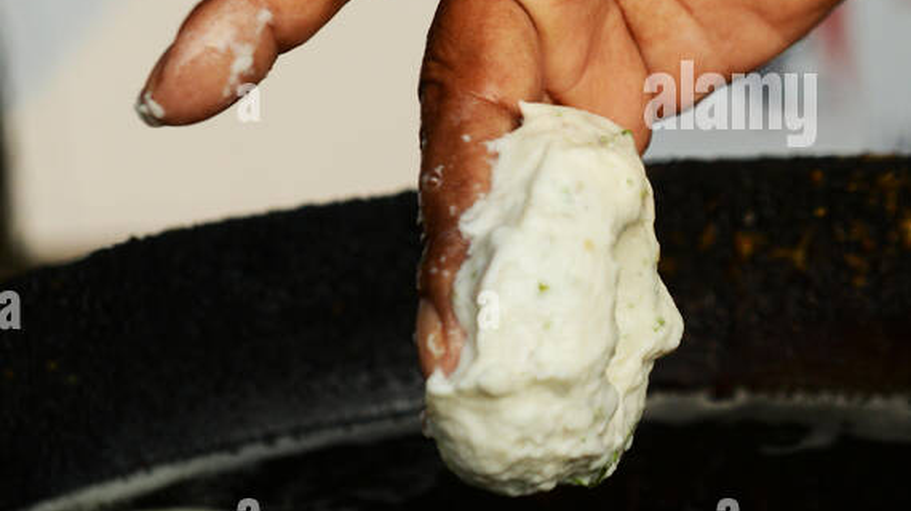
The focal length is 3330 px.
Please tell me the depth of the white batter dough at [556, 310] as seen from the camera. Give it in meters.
0.603 meters.
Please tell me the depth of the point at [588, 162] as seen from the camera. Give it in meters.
0.613 meters.
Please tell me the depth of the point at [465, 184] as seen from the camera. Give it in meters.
0.612 meters.
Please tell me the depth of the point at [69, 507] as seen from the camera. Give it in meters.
0.679 meters.
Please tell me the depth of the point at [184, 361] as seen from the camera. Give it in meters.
0.701 meters.
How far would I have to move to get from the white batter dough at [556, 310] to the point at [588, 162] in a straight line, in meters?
0.029 meters.
